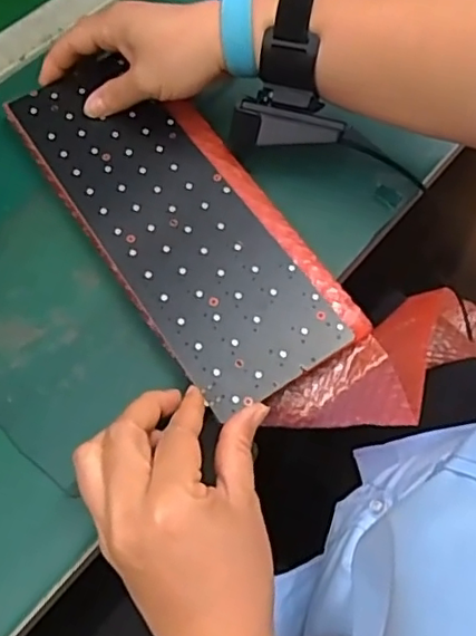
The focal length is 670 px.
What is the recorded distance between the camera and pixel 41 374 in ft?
1.290

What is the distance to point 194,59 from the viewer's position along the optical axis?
1.358ft

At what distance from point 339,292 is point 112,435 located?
0.530 ft

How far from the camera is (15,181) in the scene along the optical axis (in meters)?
0.461

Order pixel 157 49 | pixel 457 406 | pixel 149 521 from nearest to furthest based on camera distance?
pixel 149 521
pixel 157 49
pixel 457 406

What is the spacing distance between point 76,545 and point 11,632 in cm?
4.9

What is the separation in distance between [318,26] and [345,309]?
0.172 metres

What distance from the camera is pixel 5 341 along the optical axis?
401 millimetres

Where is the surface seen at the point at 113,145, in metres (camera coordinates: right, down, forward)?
(-0.087, -0.120, 0.452)

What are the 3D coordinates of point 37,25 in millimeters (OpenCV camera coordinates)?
(-166, -243, 529)

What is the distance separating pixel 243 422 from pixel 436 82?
22.9cm

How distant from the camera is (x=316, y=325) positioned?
0.398 metres

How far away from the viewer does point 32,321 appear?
1.336 ft

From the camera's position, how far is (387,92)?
40.8cm

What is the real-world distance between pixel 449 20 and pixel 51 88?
277mm

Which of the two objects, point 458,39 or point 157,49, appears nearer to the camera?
point 458,39

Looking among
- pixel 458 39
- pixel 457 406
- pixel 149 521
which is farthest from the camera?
pixel 457 406

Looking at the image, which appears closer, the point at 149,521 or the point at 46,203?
the point at 149,521

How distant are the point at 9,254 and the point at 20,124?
0.102 meters

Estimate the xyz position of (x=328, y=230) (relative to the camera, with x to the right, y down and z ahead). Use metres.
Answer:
(0.061, -0.060, 0.453)

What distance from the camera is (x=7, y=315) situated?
0.410 metres

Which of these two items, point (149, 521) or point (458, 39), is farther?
point (458, 39)

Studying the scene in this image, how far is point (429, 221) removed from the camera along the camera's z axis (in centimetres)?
79.4
